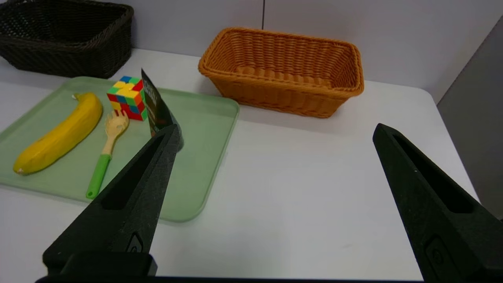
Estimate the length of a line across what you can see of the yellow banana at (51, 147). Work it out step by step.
True span ≈ 16.3 cm
Opposite edges: (27, 174), (97, 97)
Apparent span = sqrt((97 - 27)^2 + (174 - 97)^2) = 104 px
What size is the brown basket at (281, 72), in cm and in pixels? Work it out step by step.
True span ≈ 28.9 cm
Opposite edges: (199, 61), (363, 83)
Apparent span = sqrt((363 - 199)^2 + (83 - 61)^2) = 165 px
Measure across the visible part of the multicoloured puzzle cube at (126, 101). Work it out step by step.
True span ≈ 7.3 cm
Opposite edges: (123, 76), (129, 117)
Apparent span = sqrt((129 - 123)^2 + (117 - 76)^2) = 41 px
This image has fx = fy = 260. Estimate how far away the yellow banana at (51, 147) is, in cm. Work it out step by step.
Depth = focal length * true span / apparent span = 260 * 16.3 / 104 = 40.8 cm
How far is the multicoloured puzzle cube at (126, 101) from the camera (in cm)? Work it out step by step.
Depth = focal length * true span / apparent span = 260 * 7.3 / 41 = 46.3 cm
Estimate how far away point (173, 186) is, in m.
0.378
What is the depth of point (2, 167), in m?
0.390
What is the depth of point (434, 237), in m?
0.074
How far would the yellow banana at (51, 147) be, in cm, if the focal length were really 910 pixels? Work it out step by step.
Depth = focal length * true span / apparent span = 910 * 16.3 / 104 = 142.6 cm
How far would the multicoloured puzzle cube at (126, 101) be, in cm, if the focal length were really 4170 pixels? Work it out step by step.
Depth = focal length * true span / apparent span = 4170 * 7.3 / 41 = 742.5 cm
